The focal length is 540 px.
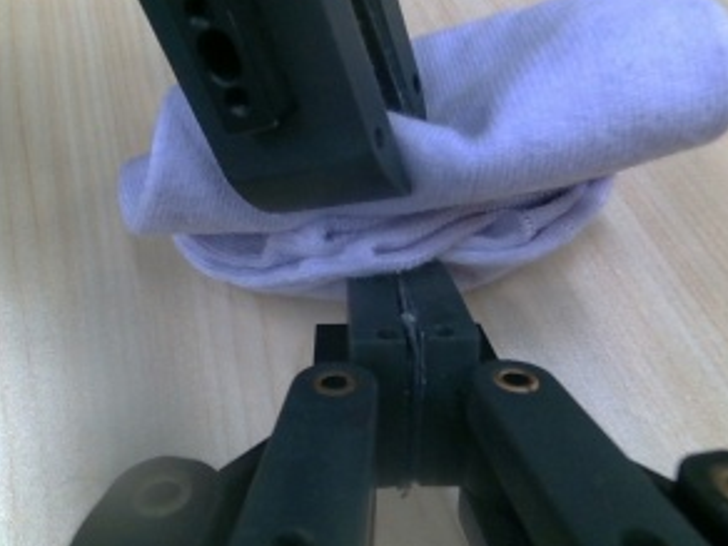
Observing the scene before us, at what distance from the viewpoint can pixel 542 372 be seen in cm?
6.6

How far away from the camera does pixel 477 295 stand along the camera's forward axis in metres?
0.117

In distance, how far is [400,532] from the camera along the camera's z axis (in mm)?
97

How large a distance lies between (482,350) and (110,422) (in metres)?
0.078

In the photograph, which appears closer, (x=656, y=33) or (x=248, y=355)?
(x=656, y=33)

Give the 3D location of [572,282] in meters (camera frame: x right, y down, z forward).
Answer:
(0.044, 0.002, 0.117)

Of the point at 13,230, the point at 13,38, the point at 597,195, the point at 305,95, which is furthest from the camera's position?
the point at 13,38

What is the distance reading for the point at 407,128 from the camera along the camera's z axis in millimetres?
72

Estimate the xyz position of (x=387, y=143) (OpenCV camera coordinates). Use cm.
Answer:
(0.3, -1.6, 6.9)

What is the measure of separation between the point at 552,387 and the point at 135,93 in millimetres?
138

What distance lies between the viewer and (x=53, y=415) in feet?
0.362

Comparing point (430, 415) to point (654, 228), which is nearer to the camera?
point (430, 415)

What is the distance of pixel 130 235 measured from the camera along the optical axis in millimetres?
129

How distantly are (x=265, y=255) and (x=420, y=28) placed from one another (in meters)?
0.093

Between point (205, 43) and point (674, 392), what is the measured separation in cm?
10.2

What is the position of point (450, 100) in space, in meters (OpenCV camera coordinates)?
(0.014, -0.028, 0.087)

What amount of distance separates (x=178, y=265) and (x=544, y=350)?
83 millimetres

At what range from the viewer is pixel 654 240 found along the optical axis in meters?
0.120

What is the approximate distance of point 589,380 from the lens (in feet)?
0.354

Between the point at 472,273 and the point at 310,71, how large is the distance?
0.061 meters

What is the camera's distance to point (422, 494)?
0.098 m

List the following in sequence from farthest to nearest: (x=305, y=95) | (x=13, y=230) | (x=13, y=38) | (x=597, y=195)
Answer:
(x=13, y=38), (x=13, y=230), (x=597, y=195), (x=305, y=95)

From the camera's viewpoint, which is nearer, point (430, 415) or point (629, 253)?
point (430, 415)
